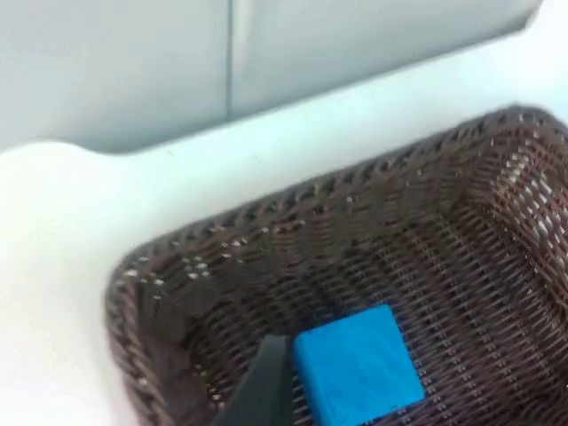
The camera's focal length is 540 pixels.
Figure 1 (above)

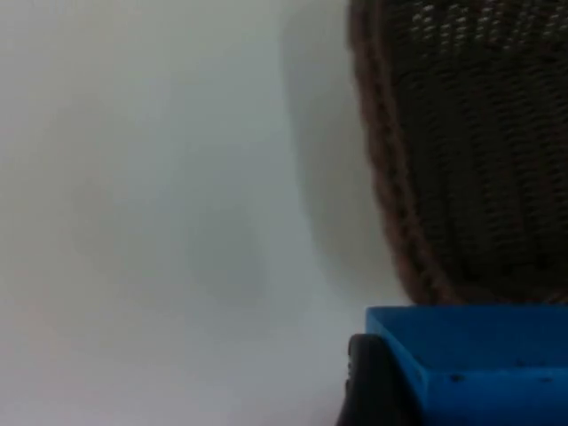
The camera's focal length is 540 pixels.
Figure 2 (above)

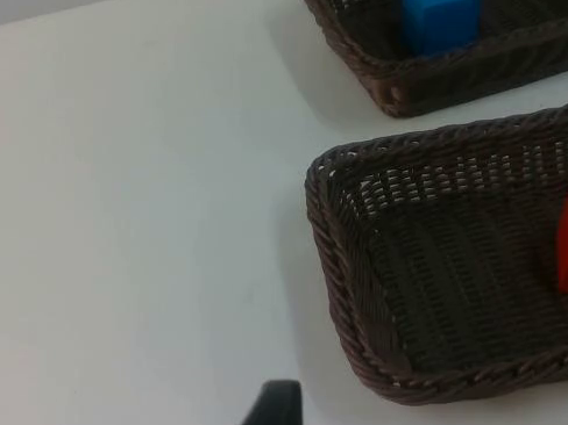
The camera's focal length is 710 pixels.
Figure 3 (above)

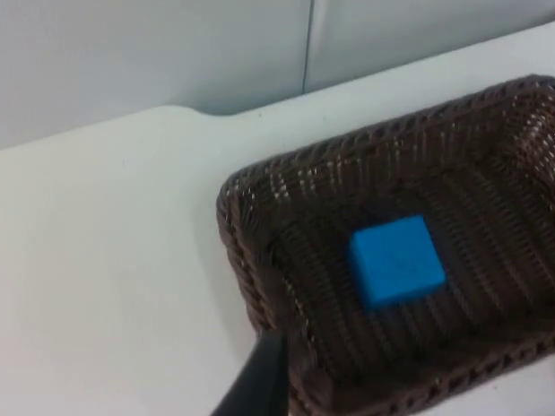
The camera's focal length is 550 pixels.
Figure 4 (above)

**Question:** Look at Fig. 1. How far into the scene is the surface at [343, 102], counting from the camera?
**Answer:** about 39.5 centimetres

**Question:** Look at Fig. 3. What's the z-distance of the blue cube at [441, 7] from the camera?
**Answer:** about 57.1 centimetres

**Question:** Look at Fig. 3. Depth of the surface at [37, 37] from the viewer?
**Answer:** about 70.6 centimetres

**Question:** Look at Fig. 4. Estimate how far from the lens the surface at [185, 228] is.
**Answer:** about 44.5 centimetres

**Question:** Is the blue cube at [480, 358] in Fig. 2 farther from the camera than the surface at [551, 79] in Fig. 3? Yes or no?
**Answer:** no

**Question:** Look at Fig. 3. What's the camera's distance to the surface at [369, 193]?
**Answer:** about 48.7 centimetres

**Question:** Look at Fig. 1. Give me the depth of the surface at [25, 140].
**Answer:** about 35.3 centimetres

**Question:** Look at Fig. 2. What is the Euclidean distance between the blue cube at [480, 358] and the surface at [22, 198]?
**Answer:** about 26.7 centimetres

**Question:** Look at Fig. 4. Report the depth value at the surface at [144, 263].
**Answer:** about 43.3 centimetres

